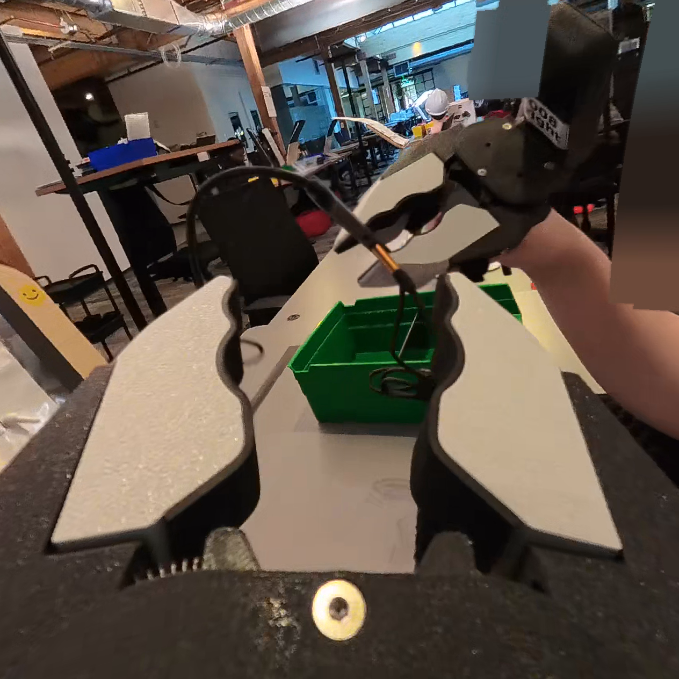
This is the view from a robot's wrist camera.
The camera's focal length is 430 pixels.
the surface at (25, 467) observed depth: 7 cm
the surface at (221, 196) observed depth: 159 cm
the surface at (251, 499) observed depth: 8 cm
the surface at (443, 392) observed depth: 9 cm
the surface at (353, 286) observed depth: 119 cm
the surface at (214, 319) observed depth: 10 cm
